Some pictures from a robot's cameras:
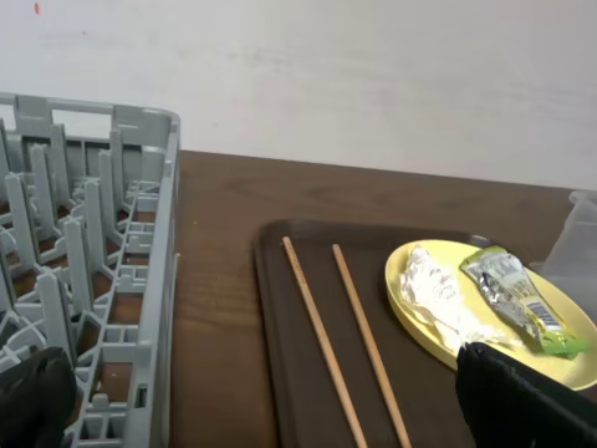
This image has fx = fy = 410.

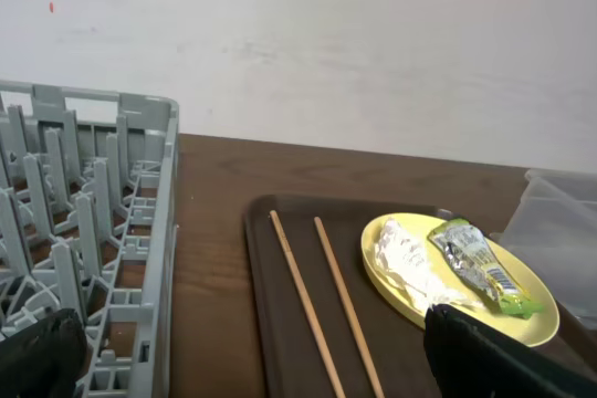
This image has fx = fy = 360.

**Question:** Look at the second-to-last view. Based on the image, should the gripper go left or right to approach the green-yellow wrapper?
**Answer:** right

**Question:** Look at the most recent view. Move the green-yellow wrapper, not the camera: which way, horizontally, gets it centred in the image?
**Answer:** left

